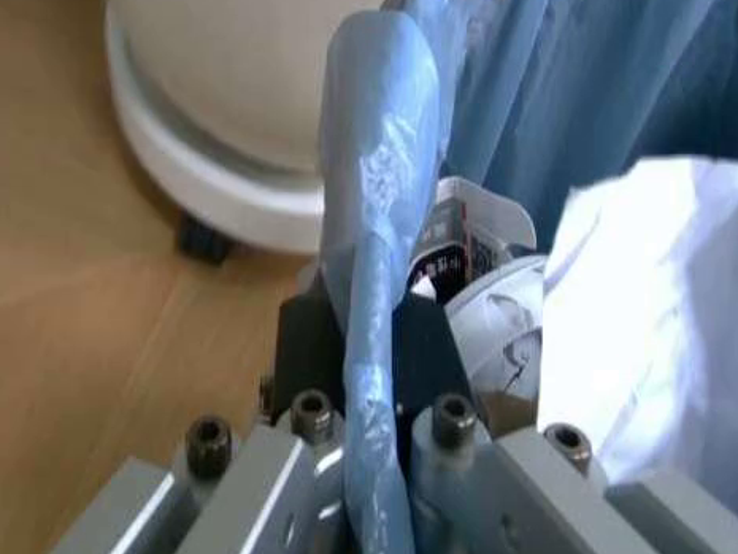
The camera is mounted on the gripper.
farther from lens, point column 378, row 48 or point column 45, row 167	point column 45, row 167
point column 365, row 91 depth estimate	4.7 inches
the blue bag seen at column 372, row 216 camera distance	4.4 inches
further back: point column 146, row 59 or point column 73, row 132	point column 73, row 132
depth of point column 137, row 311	19.3 inches
